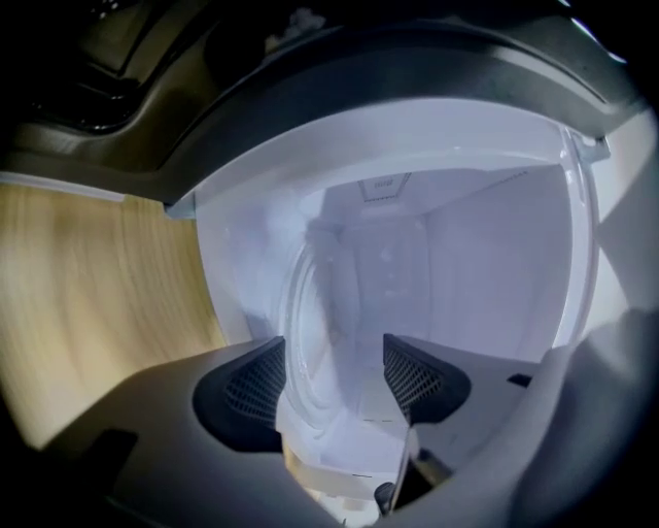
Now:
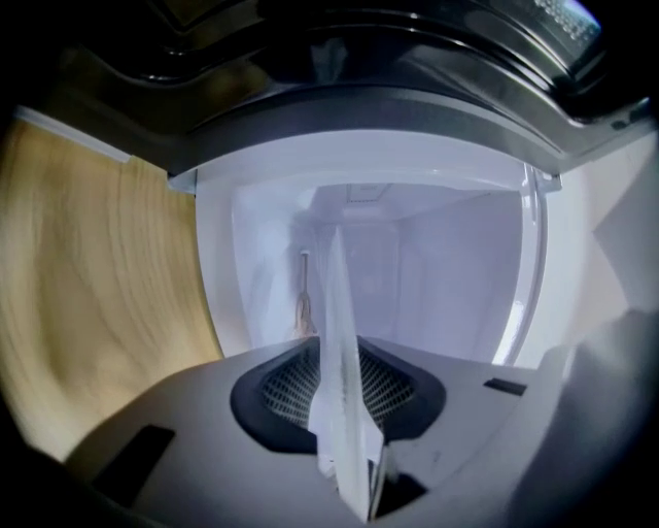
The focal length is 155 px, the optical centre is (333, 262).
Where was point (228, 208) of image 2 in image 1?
[224, 229]
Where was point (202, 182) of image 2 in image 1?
[199, 205]
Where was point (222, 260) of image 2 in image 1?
[227, 281]
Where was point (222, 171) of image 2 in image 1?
[214, 192]
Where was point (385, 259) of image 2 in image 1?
[412, 257]
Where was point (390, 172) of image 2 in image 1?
[395, 160]
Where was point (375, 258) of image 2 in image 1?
[401, 257]
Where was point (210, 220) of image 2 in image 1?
[211, 241]
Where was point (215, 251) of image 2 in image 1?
[219, 272]
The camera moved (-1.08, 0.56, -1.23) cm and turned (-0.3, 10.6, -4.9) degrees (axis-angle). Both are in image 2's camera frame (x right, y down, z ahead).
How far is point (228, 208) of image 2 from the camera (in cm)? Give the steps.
Match in image 1: (224, 229)
Lens distortion: too large to triangulate
Depth: about 7.1 cm
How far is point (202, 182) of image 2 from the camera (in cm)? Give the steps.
Match in image 1: (199, 205)
Lens distortion: too large to triangulate
Depth: about 6.7 cm
